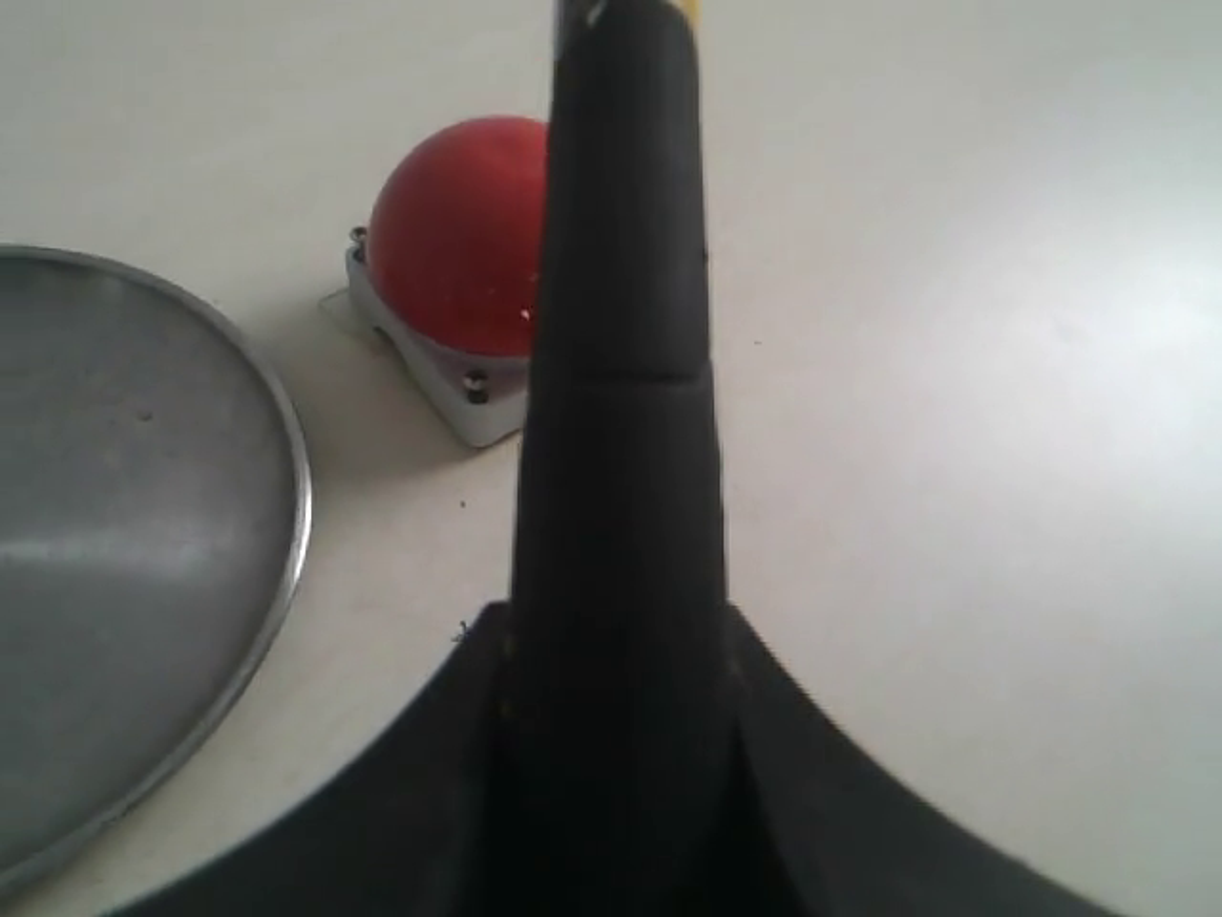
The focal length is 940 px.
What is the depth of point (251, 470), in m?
0.284
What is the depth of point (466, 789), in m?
0.073
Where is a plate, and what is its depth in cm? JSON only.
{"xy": [132, 535], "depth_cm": 27.5}
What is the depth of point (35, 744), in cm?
24.2
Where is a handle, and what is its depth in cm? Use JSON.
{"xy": [621, 381], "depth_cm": 8.6}
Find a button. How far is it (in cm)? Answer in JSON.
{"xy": [459, 237], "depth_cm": 27.9}
